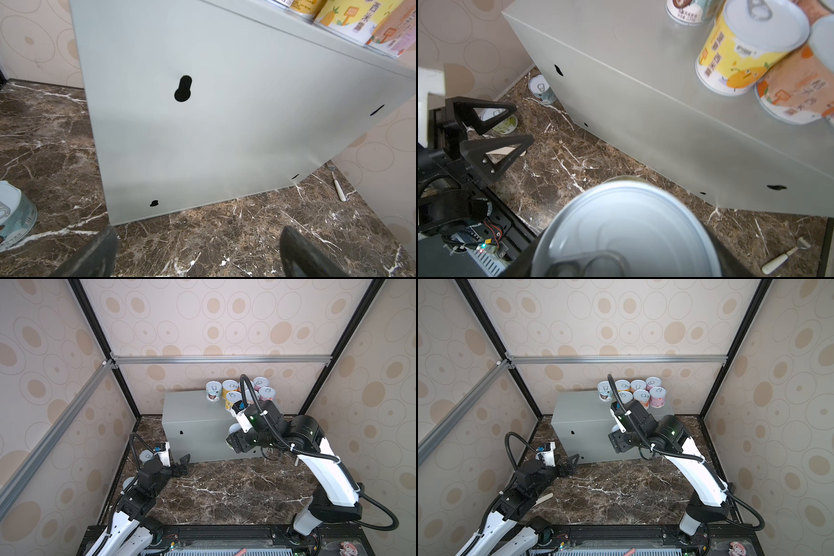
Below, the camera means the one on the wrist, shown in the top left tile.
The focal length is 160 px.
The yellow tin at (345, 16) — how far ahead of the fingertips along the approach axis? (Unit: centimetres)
approx. 18.5 centimetres
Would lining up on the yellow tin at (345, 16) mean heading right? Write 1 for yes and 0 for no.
1
